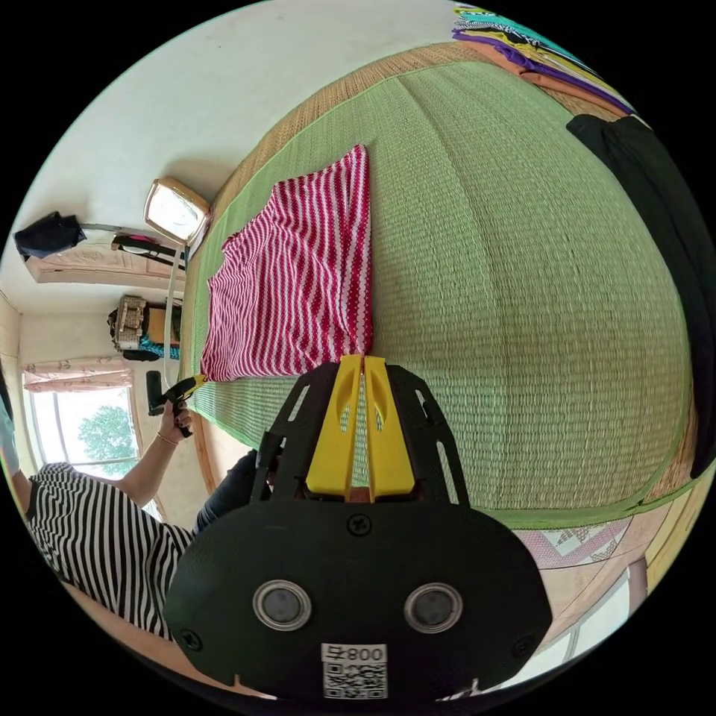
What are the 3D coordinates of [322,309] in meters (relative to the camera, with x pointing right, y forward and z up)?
(-0.032, 0.195, 0.053)

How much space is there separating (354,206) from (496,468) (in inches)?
10.17

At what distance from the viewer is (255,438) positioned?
27.6cm

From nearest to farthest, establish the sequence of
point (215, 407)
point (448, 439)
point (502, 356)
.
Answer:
point (448, 439) → point (502, 356) → point (215, 407)

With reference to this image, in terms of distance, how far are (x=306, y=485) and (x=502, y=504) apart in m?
0.140

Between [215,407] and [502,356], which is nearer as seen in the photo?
[502,356]

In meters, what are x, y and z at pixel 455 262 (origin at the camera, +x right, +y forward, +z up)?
(0.072, 0.132, 0.074)

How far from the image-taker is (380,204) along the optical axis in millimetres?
166

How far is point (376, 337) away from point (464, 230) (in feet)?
0.365

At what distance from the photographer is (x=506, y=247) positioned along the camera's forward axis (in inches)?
4.29

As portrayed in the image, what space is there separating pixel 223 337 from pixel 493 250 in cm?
42.9

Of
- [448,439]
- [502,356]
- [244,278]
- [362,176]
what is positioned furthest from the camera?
[244,278]

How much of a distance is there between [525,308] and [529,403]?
0.061 meters

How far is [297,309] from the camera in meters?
0.217

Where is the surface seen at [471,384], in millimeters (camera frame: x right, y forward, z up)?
(77, 127, -13)

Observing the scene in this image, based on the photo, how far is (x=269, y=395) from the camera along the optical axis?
0.848ft

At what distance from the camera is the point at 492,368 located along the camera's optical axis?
0.118 meters

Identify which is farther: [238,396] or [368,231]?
[238,396]

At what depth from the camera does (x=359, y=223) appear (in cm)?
17.6

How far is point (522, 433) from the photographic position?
105 millimetres

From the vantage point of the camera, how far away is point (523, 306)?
10.6 cm

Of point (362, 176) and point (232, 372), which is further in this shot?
point (232, 372)

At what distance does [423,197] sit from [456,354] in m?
0.138
